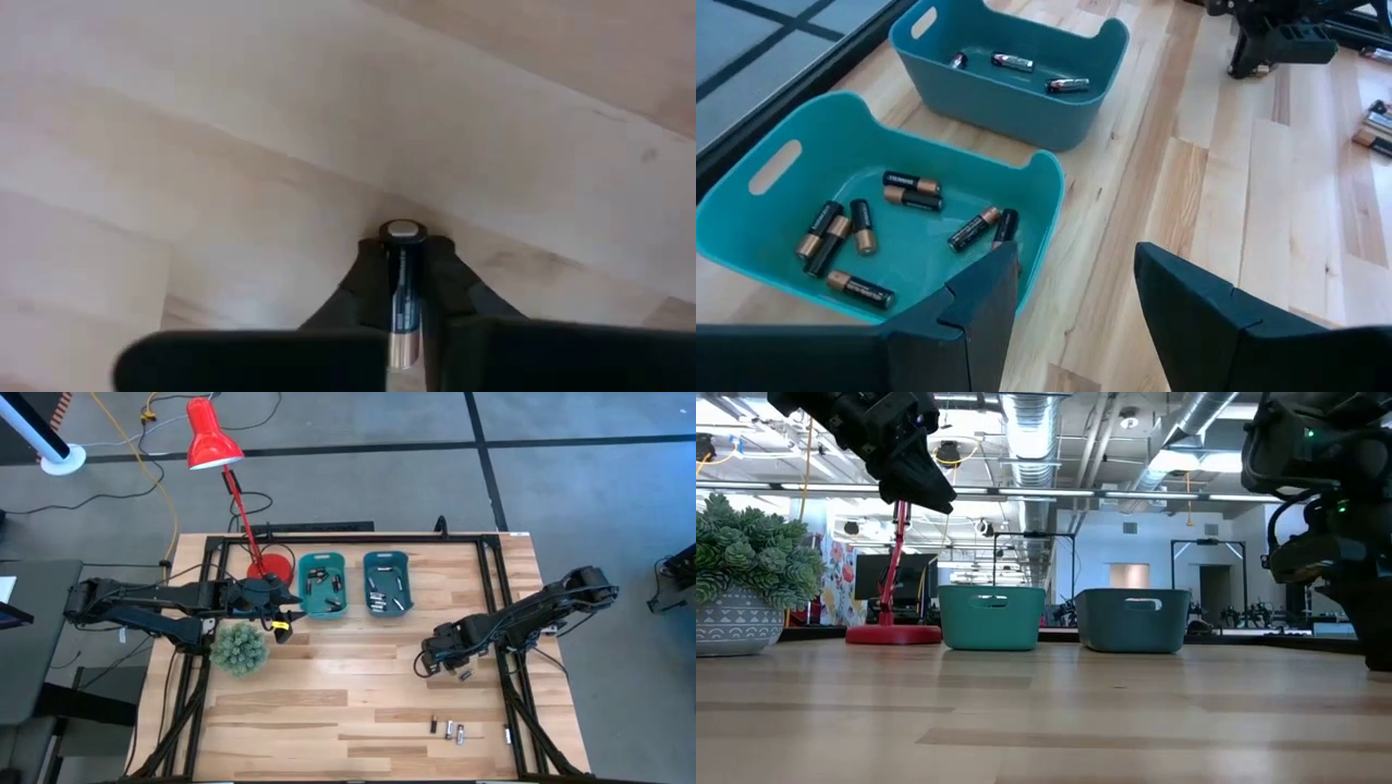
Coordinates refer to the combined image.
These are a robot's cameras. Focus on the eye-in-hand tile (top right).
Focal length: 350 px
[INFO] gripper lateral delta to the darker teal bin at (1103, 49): right by 5.0 centimetres
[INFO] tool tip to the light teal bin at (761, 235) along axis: 12.7 centimetres
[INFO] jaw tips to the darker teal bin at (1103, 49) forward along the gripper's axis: 31.2 centimetres
